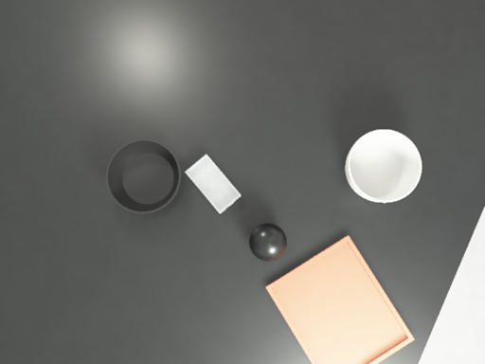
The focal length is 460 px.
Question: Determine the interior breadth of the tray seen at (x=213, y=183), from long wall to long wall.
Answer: roughly 4.5cm

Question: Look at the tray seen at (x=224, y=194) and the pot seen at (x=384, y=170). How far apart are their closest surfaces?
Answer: roughly 19.1cm

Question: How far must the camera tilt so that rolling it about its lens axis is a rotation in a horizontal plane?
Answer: roughly 6 degrees

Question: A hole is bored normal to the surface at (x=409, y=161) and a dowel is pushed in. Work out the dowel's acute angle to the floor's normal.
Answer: roughly 81 degrees

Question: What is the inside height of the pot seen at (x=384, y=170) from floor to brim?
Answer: roughly 6.5cm

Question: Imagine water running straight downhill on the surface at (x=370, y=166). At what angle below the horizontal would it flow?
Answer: roughly 0 degrees

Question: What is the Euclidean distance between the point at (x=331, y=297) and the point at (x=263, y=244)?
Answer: roughly 16.8cm

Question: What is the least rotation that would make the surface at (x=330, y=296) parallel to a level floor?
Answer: roughly 0 degrees

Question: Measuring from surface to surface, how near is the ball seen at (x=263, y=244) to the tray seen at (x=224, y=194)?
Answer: roughly 6.3cm

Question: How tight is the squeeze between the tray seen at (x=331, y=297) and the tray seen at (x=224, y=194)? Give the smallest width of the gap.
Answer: roughly 15.6cm

